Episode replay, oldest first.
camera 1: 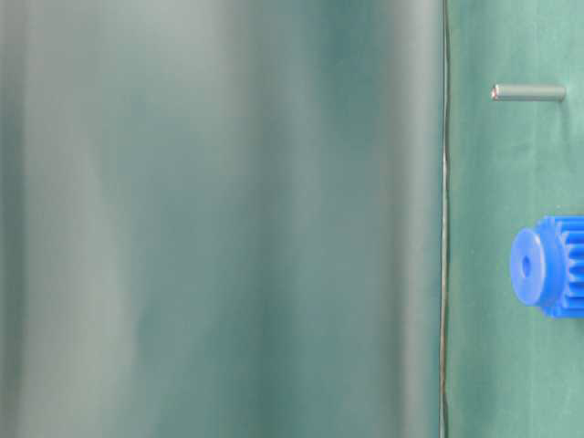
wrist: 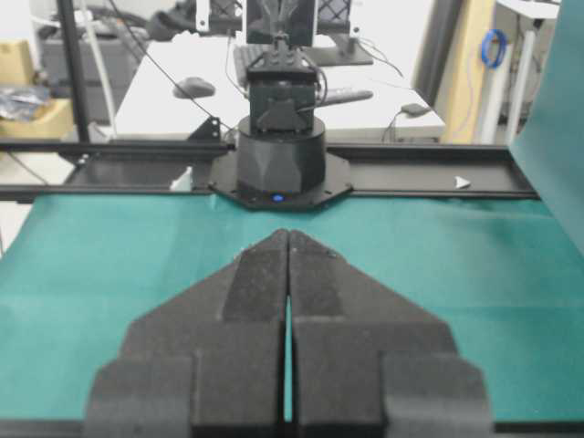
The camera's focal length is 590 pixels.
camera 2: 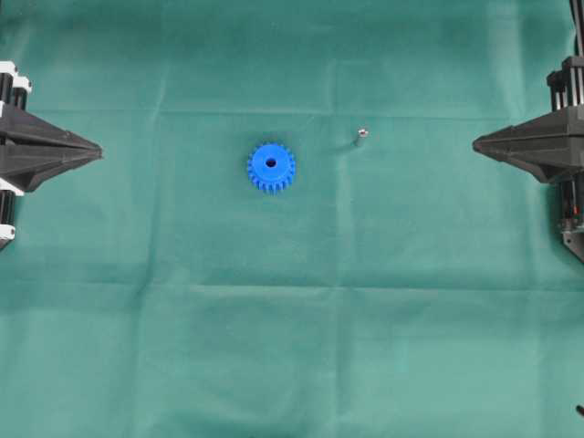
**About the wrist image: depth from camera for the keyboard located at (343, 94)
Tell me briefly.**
1.195 meters, roughly.

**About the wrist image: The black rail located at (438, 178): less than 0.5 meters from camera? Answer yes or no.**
no

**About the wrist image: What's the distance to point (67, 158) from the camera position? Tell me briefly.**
0.920 meters, roughly.

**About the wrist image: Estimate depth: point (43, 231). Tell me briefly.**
It's about 0.728 meters away.

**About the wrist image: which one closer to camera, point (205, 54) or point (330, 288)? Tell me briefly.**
Point (330, 288) sits closer.

